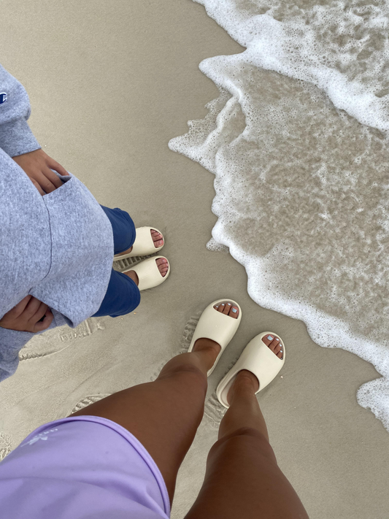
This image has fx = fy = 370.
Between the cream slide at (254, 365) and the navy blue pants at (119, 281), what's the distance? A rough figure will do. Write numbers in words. Forty-nine centimetres
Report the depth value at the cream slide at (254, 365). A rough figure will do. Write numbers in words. One hundred twelve centimetres
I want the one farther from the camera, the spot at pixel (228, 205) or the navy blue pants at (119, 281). The spot at pixel (228, 205)
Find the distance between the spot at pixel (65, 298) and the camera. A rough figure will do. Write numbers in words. Sixty-five centimetres
